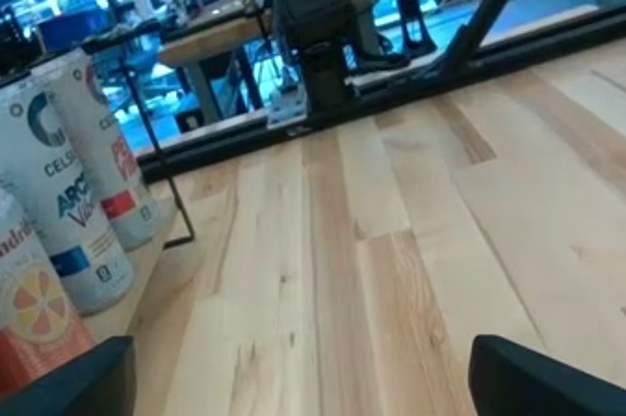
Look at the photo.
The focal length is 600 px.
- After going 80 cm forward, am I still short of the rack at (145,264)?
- No
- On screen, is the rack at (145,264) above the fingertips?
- Yes
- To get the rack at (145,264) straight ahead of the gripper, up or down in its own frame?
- Down
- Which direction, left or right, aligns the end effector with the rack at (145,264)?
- Left
